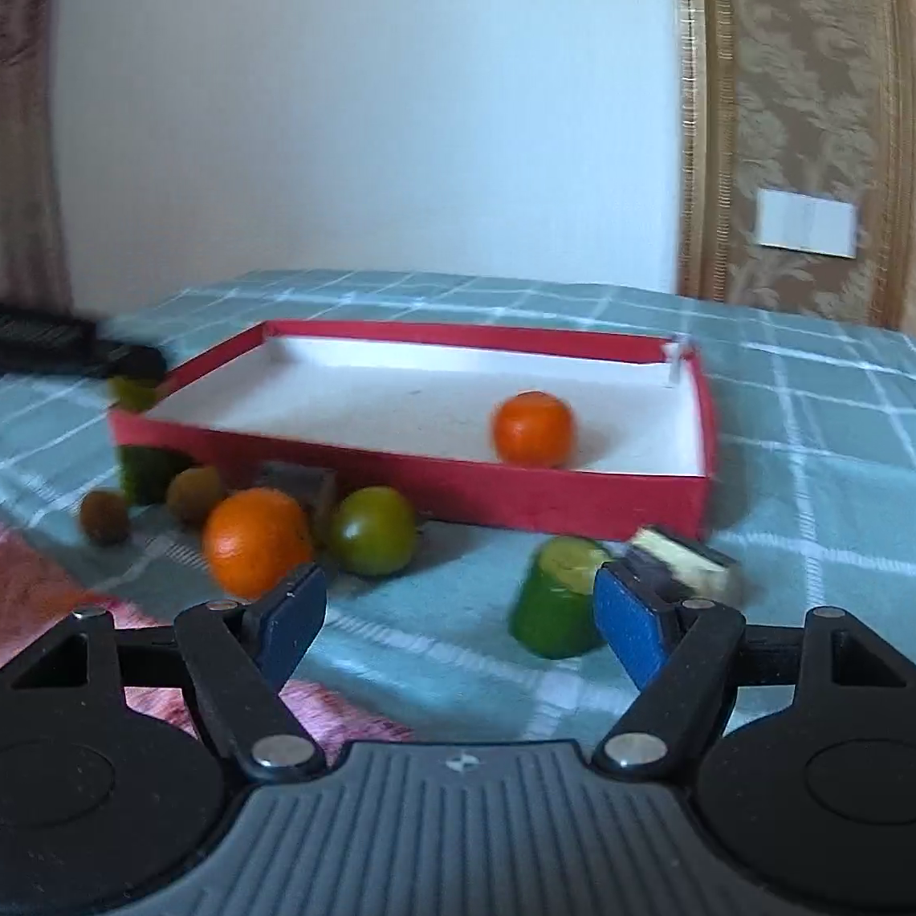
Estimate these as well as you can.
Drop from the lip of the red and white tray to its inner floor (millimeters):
32 millimeters
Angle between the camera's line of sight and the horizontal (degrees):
28 deg
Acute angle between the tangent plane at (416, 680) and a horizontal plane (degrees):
0 deg
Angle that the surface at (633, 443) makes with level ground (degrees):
2 deg
